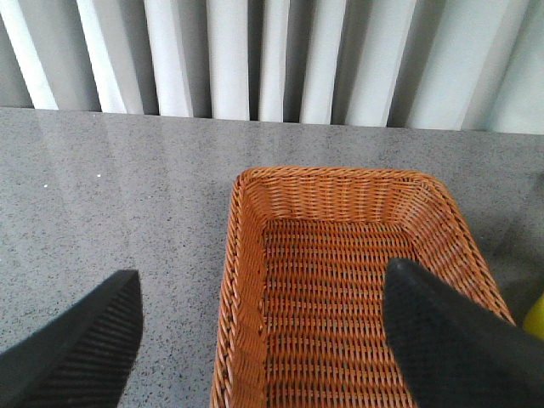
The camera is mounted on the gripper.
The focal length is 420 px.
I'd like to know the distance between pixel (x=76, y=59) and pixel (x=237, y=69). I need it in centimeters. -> Approximately 26.1 centimeters
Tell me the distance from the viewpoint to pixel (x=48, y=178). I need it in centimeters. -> Approximately 56.6 centimeters
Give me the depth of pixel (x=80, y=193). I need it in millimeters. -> Approximately 546 millimeters
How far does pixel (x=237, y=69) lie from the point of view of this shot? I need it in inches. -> Approximately 25.5 inches
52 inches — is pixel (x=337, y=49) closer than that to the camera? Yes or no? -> Yes
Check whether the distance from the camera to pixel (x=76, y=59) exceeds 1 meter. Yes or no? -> No
